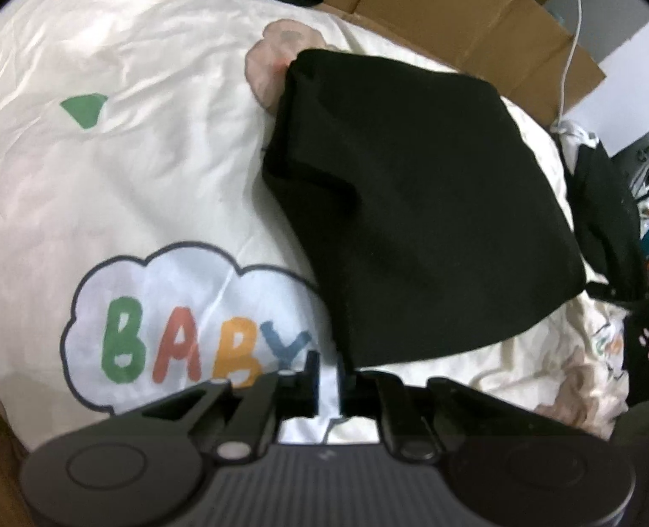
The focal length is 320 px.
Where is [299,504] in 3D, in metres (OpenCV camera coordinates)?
(-0.004, 0.041, 0.042)

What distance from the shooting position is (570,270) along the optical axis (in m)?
0.252

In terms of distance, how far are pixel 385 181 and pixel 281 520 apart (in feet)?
0.685

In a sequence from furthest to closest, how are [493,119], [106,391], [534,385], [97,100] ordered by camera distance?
[493,119], [534,385], [97,100], [106,391]

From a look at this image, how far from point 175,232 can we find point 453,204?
0.200 metres

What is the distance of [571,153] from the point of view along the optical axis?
0.426 m

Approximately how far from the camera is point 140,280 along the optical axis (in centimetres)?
15.8

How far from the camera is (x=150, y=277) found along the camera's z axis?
0.160m

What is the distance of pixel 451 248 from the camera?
0.218 meters

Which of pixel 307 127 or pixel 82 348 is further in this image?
pixel 307 127

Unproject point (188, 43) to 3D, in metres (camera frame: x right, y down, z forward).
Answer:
(-0.136, -0.225, 0.238)

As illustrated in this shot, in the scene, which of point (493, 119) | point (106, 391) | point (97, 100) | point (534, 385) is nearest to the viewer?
point (106, 391)

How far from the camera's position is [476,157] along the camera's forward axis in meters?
0.248

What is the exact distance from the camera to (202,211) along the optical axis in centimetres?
18.6

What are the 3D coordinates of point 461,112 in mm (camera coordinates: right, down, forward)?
(129, -147, 256)

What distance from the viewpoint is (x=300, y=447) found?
0.059m

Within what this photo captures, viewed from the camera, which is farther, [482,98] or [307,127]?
[482,98]

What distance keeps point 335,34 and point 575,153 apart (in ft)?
1.531

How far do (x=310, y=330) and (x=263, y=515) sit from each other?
0.145m

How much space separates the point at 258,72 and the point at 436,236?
0.215m

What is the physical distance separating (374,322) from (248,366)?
0.251 ft

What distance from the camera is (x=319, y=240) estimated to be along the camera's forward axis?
0.621ft

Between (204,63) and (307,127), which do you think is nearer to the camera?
(307,127)
